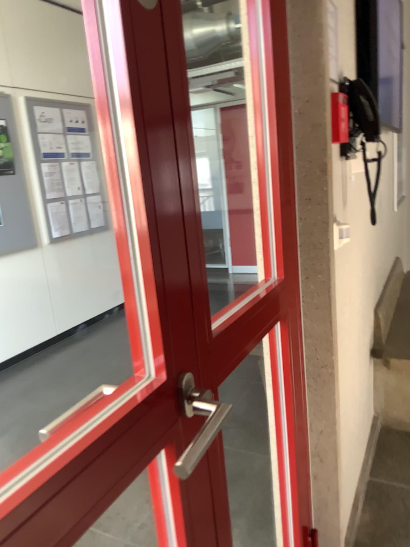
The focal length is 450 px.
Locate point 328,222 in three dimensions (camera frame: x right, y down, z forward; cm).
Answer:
(34, -14, 125)

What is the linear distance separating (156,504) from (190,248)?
42 centimetres

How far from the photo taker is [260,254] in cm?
115

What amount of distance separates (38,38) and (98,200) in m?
1.49

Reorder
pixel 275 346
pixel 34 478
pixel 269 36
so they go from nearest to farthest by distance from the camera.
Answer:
pixel 34 478
pixel 269 36
pixel 275 346

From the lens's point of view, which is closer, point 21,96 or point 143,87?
point 143,87

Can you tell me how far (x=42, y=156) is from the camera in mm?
3812

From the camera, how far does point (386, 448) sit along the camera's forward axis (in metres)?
2.17

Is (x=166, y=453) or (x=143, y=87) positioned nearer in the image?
(x=143, y=87)

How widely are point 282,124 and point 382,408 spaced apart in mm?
1782

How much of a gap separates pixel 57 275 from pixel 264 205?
3252mm

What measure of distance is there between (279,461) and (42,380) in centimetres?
246

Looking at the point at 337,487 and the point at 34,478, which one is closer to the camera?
the point at 34,478

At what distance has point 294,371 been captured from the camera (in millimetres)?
1234

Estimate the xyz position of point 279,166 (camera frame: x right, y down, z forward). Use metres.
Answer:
(0.18, -0.25, 1.09)

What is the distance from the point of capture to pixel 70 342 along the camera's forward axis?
4.09m

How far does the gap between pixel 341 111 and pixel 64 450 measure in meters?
1.25

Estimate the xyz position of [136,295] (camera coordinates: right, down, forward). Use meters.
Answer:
(-0.10, 0.03, 0.65)

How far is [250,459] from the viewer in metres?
2.18

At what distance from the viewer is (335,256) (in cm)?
149

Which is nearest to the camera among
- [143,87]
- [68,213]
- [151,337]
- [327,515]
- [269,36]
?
[143,87]

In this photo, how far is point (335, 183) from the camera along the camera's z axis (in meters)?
1.54

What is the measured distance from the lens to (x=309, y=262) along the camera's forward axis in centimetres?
123
